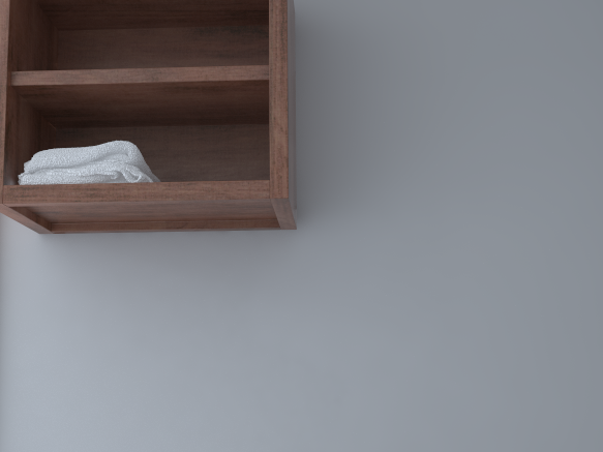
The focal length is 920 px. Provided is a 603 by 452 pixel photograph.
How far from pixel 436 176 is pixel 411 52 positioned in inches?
12.9

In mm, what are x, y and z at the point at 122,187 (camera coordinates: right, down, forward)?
(-378, -80, 1945)

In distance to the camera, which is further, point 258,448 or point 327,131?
point 327,131

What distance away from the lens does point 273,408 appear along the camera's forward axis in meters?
2.20

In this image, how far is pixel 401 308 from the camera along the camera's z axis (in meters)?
2.23

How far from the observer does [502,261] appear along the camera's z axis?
7.34 feet

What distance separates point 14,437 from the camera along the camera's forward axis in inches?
87.0

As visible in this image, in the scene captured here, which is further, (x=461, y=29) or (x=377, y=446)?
(x=461, y=29)

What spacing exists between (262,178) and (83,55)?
1.85ft

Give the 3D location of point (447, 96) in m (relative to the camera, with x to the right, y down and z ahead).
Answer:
(0.37, -0.32, 2.32)

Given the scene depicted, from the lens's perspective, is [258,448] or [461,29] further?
[461,29]

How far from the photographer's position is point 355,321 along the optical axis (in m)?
2.23

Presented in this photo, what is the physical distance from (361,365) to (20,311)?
0.86 metres

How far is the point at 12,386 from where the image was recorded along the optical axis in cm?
223

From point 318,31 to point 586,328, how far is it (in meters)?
1.00

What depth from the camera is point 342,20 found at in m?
2.37

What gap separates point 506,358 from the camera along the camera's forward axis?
86.4 inches

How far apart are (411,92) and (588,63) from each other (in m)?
0.45

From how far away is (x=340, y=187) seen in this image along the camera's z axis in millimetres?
2291

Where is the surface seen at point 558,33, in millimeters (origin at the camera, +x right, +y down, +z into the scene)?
(646, -483, 2342)

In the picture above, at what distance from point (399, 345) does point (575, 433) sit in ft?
1.52
